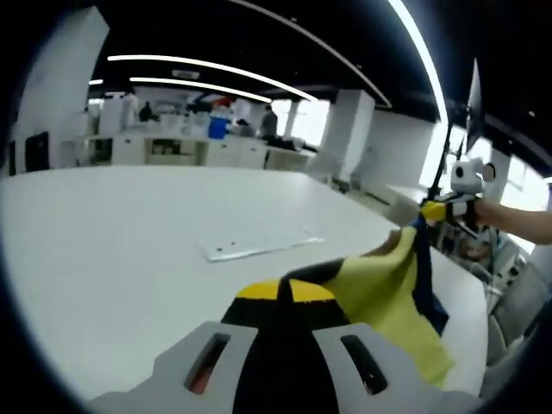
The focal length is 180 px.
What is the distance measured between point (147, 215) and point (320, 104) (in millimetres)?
5283

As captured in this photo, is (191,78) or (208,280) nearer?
(208,280)

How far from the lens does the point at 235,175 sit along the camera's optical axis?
0.803m

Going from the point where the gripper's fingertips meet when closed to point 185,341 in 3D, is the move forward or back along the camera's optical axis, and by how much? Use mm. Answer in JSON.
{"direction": "back", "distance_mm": 79}

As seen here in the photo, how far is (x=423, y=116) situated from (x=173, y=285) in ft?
16.207

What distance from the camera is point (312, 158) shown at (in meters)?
2.677

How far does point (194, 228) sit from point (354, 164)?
420.8cm

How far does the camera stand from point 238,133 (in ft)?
12.298

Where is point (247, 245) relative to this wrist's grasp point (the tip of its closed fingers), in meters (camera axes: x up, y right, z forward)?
(-0.035, -0.070, 0.238)

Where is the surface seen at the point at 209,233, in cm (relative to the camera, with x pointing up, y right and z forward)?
(-6.4, -15.7, 36.3)

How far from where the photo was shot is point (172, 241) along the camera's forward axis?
0.301 m

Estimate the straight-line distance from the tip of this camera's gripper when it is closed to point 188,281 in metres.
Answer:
0.191

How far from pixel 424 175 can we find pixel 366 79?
2.410 meters

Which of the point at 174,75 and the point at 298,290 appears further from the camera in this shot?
the point at 174,75

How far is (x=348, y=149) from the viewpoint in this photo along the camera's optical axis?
368.8 cm

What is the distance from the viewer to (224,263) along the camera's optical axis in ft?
0.973

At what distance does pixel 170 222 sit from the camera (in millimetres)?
353

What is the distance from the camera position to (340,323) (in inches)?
2.43

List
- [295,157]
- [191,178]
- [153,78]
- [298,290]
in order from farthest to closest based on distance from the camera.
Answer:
[153,78]
[295,157]
[191,178]
[298,290]

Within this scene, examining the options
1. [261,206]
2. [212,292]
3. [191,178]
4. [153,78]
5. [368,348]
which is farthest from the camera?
[153,78]

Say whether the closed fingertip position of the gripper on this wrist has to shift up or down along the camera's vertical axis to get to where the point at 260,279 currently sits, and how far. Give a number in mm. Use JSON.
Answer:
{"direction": "down", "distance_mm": 77}

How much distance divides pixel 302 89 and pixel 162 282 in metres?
5.277

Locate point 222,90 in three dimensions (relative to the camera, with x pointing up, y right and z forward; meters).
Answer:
(3.586, -1.915, 4.778)

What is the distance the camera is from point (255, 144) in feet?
7.606

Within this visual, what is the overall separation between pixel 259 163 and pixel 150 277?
230.9 centimetres

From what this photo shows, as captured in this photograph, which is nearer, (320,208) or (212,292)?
(212,292)

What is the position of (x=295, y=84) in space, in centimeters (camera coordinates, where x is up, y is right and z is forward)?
(327.7, 33.1, 426.7)
